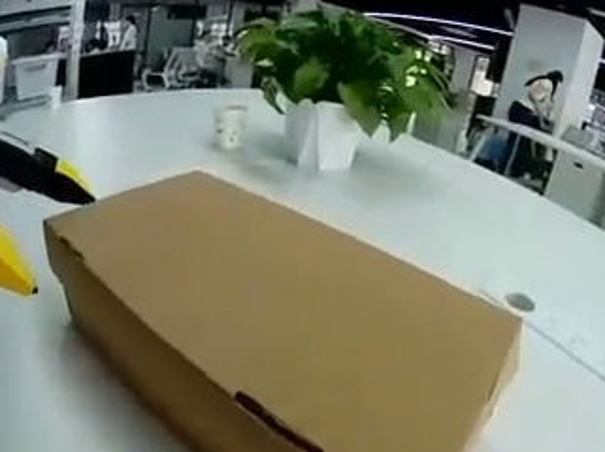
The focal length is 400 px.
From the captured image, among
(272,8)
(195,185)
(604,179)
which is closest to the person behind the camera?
(195,185)

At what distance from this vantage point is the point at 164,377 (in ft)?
0.580

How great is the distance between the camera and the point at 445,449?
0.397 feet

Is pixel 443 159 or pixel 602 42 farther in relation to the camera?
pixel 602 42

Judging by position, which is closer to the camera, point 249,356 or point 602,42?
point 249,356

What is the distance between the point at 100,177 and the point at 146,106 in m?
0.716

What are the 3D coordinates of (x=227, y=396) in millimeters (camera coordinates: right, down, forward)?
(-30, 63, 139)

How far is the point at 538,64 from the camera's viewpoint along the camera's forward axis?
4.193 m

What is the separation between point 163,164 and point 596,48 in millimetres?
5809

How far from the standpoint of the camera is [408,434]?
0.417ft

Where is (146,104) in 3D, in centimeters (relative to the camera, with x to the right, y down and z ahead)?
(-53.1, -42.3, 123.6)

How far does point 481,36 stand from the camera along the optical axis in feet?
17.017

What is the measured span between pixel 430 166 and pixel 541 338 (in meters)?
0.616

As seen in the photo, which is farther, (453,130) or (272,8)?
(272,8)

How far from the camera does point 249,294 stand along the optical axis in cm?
19.7

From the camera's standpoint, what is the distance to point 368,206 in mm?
592

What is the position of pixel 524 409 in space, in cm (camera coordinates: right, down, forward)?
(17.4, 14.0, 25.2)

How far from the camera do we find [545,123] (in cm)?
424.4

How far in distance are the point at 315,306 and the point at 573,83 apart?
17.833 ft

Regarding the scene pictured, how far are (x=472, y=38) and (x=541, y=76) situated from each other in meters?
1.618

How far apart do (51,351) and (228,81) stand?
5391 mm

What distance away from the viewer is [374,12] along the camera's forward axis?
574.5 centimetres

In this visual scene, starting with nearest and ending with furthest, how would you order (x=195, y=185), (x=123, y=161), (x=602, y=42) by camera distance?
(x=195, y=185) < (x=123, y=161) < (x=602, y=42)
